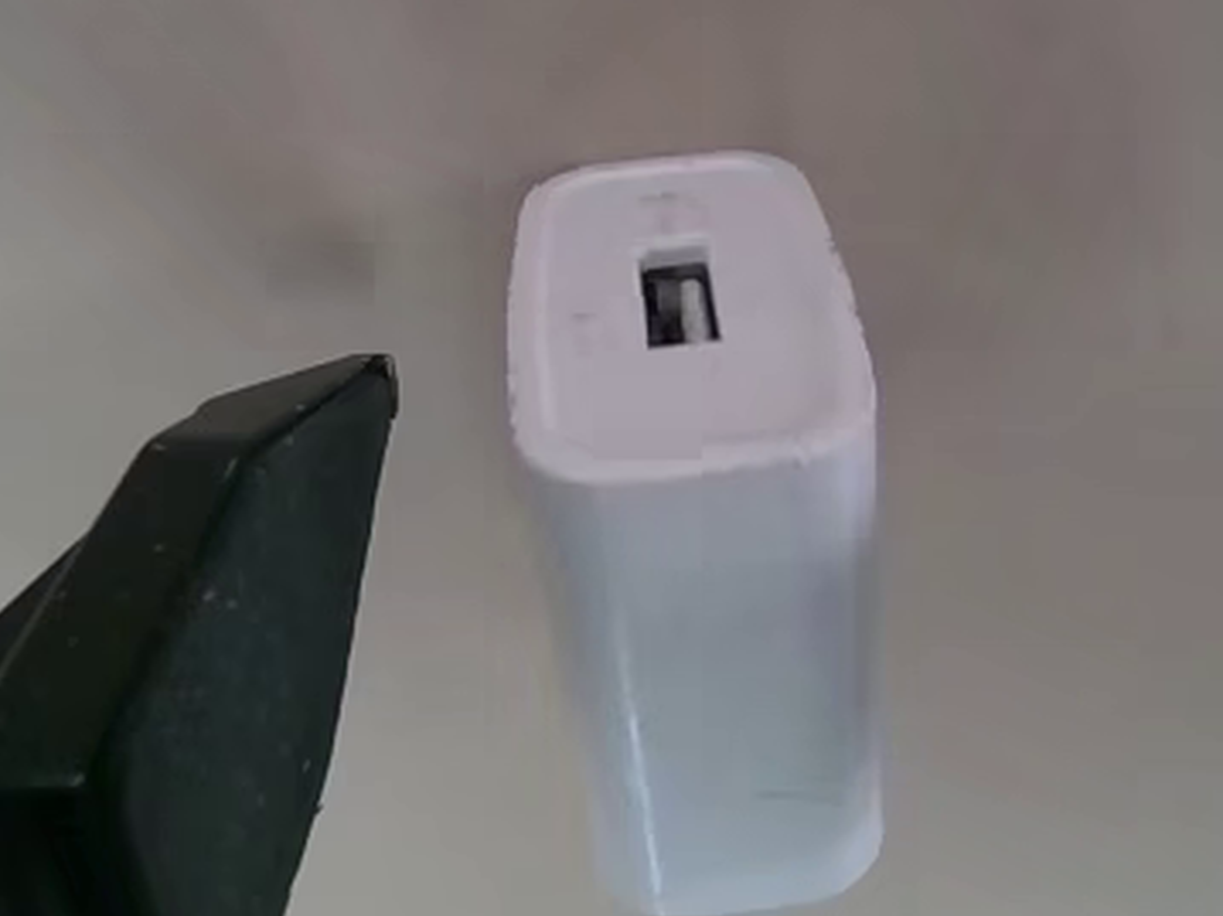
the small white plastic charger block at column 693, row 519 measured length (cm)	6.0
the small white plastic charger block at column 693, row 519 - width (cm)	2.1
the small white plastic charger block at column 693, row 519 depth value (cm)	8.4
